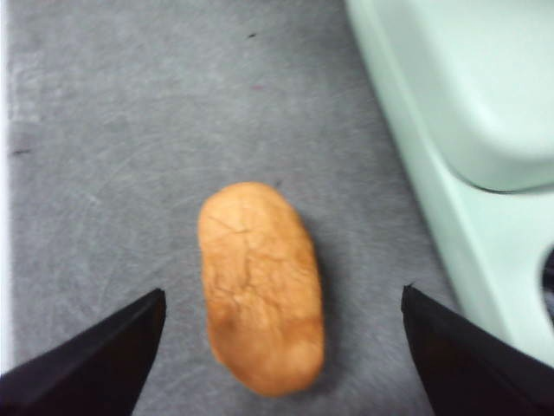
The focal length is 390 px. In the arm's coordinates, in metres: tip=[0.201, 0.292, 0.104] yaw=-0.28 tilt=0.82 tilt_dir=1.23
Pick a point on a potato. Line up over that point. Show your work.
Potato: pixel (262, 286)
Going straight down, the gripper lands at: (280, 319)
Offset right in the picture ≈ -0.008 m
Offset up in the picture ≈ 0.013 m
Picture right, in the arm's axes = (cos(yaw), sin(yaw)) = (cos(-0.28), sin(-0.28)) = (0.961, -0.276)
Picture up, in the arm's axes = (-sin(yaw), cos(yaw)) = (0.276, 0.961)
Move = offset right · picture right + offset up · picture up = -0.008 · (0.961, -0.276) + 0.013 · (0.276, 0.961) = (-0.004, 0.015) m
Target = tip + move = (0.201, 0.292) + (-0.004, 0.015) = (0.197, 0.307) m
Distance to move = √((-0.004)² + 0.015²) = 0.016 m
Already lined up (within 0.02 m)? 0.016 < 0.02, so yes
